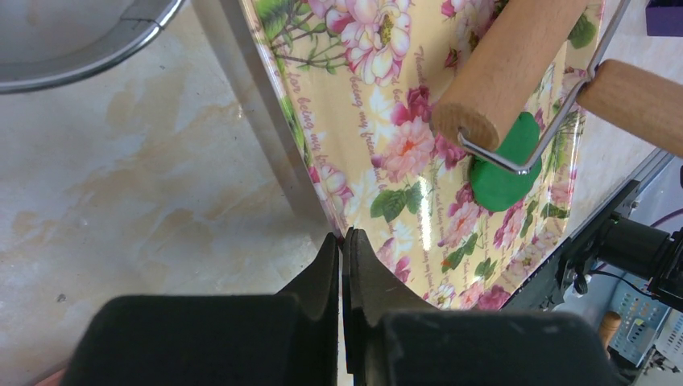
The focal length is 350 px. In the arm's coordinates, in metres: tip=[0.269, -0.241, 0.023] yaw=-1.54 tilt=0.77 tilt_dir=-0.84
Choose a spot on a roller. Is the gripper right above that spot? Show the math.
Roller: at (634, 98)
Spot straight below the gripper: (333, 228)
Offset right in the image ≈ 0.092 m
Offset up in the image ≈ 0.058 m
Image right, in the arm's axes = (cos(yaw), sin(yaw)) = (cos(-1.54), sin(-1.54)) = (0.031, -1.000)
Image up, in the arm's axes = (-sin(yaw), cos(yaw)) = (1.000, 0.031)
Move = offset right × image right + offset up × image up = 0.092 × (0.031, -1.000) + 0.058 × (1.000, 0.031) = (0.061, -0.090) m
Target = tip + move = (0.269, -0.241) + (0.061, -0.090) = (0.330, -0.331) m
Length of the move = √(0.061² + (-0.090)²) = 0.109 m
Lined up (within 0.02 m)? 0.109 ≥ 0.02, so no
